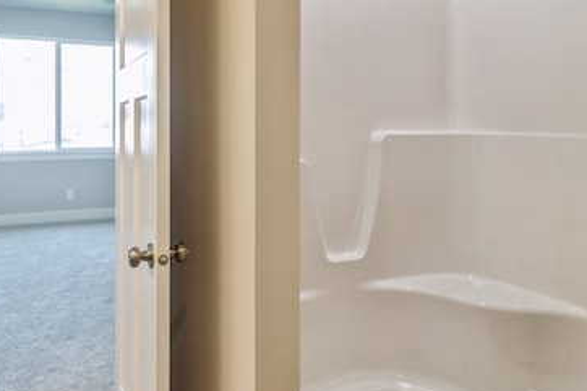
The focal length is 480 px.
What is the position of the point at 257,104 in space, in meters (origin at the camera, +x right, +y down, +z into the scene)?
(-0.08, -0.20, 1.04)

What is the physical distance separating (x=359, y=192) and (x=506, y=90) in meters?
0.83

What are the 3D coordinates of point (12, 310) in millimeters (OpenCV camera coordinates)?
(-1896, 769, 3106)

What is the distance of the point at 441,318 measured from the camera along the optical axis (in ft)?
7.59

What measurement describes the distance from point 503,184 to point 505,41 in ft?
2.18

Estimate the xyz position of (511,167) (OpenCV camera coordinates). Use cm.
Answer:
(98, -14, 231)

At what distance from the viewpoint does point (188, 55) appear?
152 centimetres

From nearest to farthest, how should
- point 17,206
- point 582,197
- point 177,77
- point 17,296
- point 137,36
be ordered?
point 137,36 < point 177,77 < point 582,197 < point 17,296 < point 17,206

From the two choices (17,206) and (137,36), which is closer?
(137,36)

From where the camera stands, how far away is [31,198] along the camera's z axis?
5.42 m

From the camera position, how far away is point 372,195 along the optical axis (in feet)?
7.56

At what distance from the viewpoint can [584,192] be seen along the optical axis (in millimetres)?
2066

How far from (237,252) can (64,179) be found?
518 centimetres

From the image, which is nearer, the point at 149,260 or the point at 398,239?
the point at 149,260

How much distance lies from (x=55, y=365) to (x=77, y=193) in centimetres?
366

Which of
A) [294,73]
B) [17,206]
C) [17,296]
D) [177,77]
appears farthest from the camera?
[17,206]

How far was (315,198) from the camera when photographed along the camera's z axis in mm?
2190

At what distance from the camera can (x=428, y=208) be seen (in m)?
2.47

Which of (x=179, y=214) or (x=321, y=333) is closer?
(x=179, y=214)

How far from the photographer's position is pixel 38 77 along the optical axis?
17.3 feet

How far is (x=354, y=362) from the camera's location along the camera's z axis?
2277 mm

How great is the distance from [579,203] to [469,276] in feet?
2.05

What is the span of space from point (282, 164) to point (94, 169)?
17.4 ft
